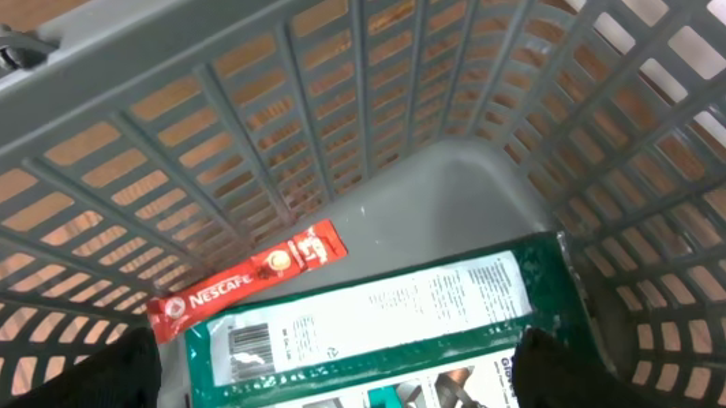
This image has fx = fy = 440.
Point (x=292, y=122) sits 0.237 m from the camera.
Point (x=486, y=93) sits 0.333 m from the camera.
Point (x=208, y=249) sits 0.309 m from the camera.
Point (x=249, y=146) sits 0.234 m from the camera.
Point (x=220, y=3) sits 0.153 m from the camera.
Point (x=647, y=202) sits 0.281 m from the camera.
